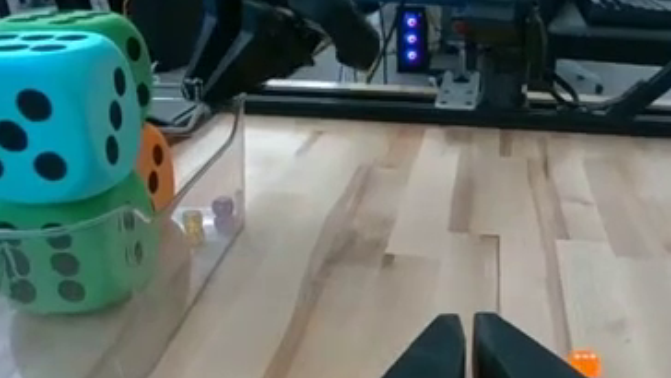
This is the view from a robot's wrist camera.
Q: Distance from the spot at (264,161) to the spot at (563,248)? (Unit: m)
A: It's about 0.325 m.
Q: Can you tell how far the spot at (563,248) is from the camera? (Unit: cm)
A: Its depth is about 45.0 cm.
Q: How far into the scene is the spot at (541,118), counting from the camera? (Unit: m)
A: Around 0.709 m.
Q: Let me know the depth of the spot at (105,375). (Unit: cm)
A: Approximately 34.5 cm.
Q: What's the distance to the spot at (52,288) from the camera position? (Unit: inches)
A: 13.3 in from the camera.
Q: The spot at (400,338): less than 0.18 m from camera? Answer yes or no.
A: No
